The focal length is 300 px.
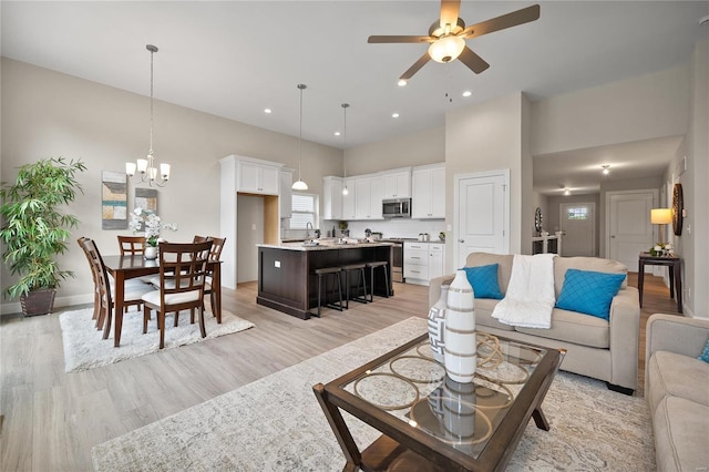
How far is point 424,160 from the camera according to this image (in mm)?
6926

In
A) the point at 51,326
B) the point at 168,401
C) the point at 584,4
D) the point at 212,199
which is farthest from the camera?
the point at 212,199

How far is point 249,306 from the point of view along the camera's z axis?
176 inches

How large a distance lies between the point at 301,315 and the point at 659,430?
3.30m

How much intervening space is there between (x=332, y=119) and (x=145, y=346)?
194 inches

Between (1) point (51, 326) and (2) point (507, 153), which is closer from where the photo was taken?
(1) point (51, 326)

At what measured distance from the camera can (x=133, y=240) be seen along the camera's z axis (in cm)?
423

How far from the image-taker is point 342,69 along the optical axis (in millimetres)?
4156

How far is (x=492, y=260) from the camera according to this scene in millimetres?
3271

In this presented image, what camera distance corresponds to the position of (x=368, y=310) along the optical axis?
429cm

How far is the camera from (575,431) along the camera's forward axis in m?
1.74

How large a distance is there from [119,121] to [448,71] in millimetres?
5049

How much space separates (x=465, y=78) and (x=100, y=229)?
5.87 meters

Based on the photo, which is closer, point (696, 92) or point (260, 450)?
point (260, 450)

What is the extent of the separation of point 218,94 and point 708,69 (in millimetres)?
6435

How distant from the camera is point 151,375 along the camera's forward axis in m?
2.40

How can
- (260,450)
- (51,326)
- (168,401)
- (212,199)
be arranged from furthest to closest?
(212,199)
(51,326)
(168,401)
(260,450)

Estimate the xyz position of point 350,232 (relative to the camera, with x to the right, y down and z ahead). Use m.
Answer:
(-0.11, -0.11, 8.47)

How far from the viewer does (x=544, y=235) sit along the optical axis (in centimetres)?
858

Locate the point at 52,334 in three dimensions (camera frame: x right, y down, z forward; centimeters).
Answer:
(-322, 104, 323)

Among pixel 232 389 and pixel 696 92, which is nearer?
pixel 232 389

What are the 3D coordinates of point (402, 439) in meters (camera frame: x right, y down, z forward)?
(0.17, 0.70, 1.05)

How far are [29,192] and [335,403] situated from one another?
197 inches
